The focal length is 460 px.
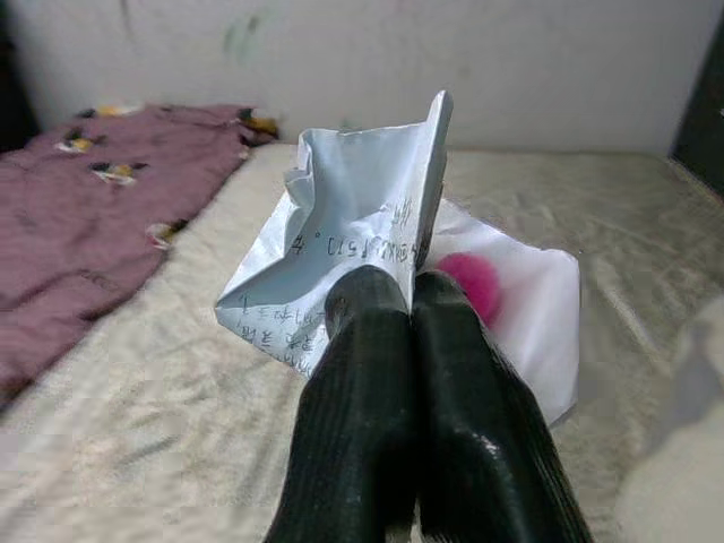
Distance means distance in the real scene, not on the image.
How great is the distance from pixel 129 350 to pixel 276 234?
1.984 ft

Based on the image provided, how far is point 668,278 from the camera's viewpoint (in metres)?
0.750

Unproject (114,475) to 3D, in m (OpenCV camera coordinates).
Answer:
(-0.260, 0.220, 0.490)

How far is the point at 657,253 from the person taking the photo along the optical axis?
0.808 m

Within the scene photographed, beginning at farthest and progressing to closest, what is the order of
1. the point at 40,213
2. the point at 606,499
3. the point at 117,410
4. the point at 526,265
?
1. the point at 40,213
2. the point at 117,410
3. the point at 606,499
4. the point at 526,265

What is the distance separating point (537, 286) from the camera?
118 millimetres

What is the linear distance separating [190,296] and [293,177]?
662mm

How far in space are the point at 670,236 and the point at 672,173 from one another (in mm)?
300

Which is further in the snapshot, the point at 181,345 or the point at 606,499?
the point at 181,345

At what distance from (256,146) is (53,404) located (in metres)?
0.875

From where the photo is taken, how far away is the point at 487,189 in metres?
1.023

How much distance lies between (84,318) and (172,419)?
25.3cm

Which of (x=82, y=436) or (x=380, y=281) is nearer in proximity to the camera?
(x=380, y=281)

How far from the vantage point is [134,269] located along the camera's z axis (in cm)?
78.3

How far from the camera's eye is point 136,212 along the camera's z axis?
93.1 cm

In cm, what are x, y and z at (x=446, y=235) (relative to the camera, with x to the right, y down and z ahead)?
(2.7, -1.0, 14.7)

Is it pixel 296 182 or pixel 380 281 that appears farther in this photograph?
pixel 296 182

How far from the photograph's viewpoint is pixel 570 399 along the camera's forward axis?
105 millimetres

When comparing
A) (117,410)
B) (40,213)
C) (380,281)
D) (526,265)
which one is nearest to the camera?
(380,281)

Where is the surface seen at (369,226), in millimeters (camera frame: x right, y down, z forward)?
(2, -12, 131)

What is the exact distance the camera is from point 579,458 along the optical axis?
1.614 ft

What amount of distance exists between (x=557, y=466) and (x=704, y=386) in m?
0.475

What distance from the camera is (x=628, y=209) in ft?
3.053
